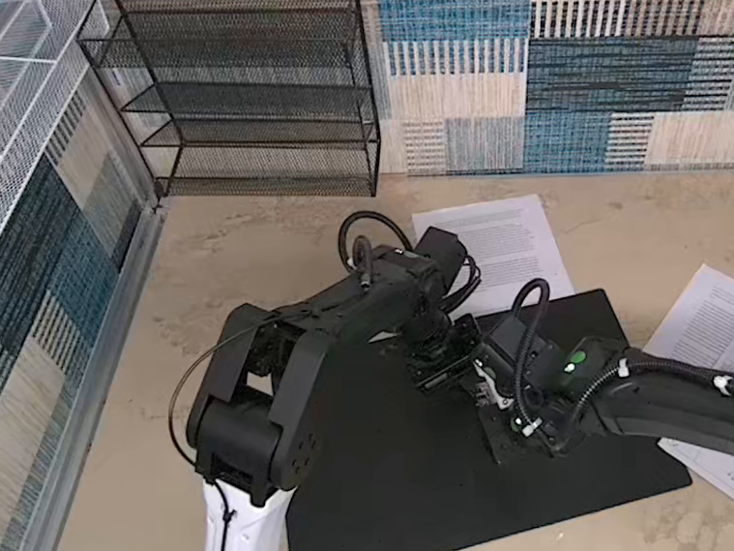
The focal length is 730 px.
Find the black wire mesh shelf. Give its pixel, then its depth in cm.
(225, 86), 112.6 cm
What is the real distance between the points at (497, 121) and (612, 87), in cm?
19.0
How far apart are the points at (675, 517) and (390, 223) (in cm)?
51.3
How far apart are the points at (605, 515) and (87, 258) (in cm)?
81.9
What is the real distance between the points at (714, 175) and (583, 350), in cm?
68.1
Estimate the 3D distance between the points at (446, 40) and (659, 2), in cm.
30.7
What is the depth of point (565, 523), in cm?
87.8
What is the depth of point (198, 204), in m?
1.235
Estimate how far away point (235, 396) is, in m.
0.576
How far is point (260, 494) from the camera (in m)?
0.564
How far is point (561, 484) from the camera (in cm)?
90.4
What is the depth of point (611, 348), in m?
0.663
